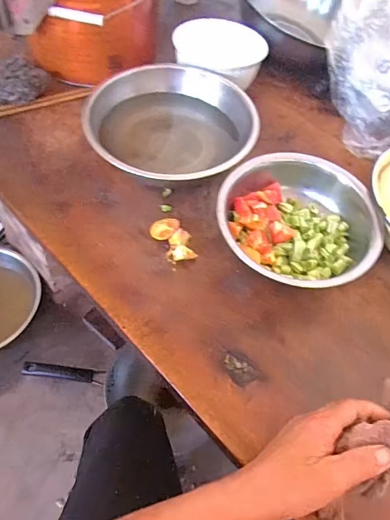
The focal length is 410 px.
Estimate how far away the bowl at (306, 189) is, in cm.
53.4
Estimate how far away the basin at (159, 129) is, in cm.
60.1
